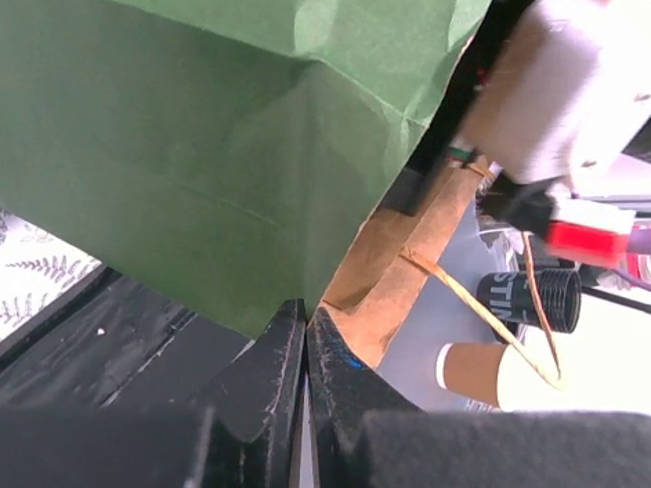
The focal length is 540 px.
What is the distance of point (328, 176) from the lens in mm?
116

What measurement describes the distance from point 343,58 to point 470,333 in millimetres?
737

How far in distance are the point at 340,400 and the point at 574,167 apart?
9.4cm

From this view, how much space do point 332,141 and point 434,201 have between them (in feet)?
0.30

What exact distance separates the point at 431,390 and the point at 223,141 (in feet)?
2.10

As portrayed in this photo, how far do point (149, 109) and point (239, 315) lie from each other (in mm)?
59

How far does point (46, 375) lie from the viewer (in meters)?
0.32

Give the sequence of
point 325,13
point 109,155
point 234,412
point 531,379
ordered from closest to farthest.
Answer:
point 234,412 → point 325,13 → point 109,155 → point 531,379

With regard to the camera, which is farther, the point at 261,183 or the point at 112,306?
the point at 112,306

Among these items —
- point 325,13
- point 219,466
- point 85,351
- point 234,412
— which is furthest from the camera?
point 85,351

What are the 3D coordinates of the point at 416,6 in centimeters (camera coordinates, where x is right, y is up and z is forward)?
(1.8, 4.7, 10.9)

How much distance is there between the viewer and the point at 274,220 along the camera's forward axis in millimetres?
126

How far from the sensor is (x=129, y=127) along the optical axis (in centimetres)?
13.5

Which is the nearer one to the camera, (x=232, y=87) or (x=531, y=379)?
(x=232, y=87)

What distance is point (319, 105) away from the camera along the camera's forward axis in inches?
4.42

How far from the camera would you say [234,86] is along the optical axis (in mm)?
118

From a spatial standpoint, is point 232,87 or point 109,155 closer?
point 232,87

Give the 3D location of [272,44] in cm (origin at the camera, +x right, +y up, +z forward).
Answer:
(-1.1, 4.0, 10.9)

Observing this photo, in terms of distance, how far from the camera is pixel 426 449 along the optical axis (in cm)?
3.4

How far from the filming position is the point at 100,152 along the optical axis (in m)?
0.14

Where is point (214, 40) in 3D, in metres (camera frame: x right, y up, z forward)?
(-0.023, 0.042, 0.112)

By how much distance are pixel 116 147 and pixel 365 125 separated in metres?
0.07

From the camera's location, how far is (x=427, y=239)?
0.20 meters
